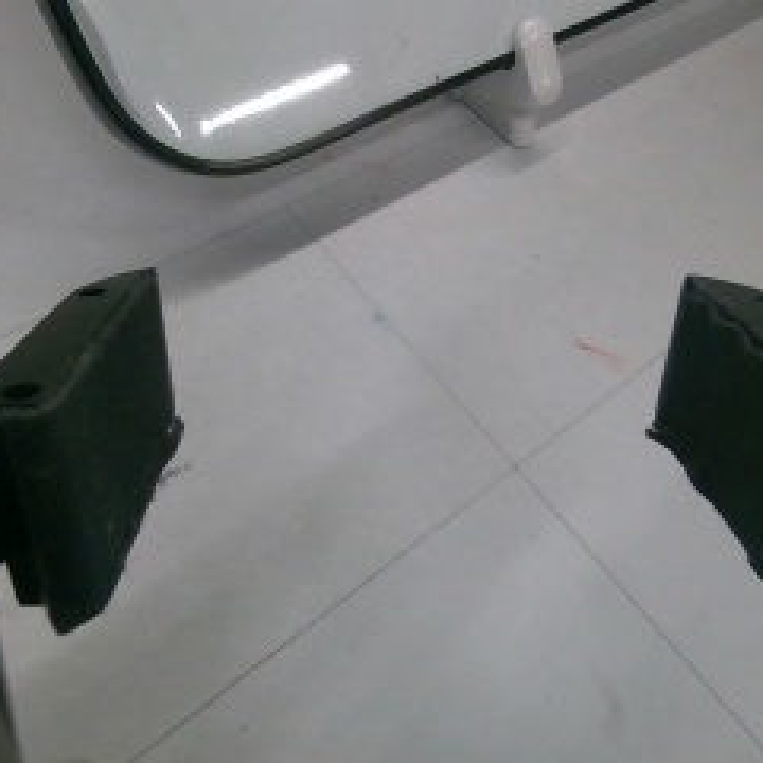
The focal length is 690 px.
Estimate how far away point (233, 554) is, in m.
0.140
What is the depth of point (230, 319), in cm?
16.7
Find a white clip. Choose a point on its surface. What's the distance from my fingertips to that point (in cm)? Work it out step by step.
Where the fingertips would meet: at (405, 352), depth: about 10.8 cm
White clip: at (503, 96), depth: about 20.1 cm
Forward = object depth - fingertip depth = 20.1 - 10.8 = 9.3 cm
Right of the fingertips: about 3.3 cm
Down from the fingertips: about -7.8 cm
Distance = sqrt(forward^2 + right^2 + down^2) = sqrt(9.3^2 + 3.3^2 + (-7.8)^2) = 12.6 cm
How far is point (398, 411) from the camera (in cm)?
16.2
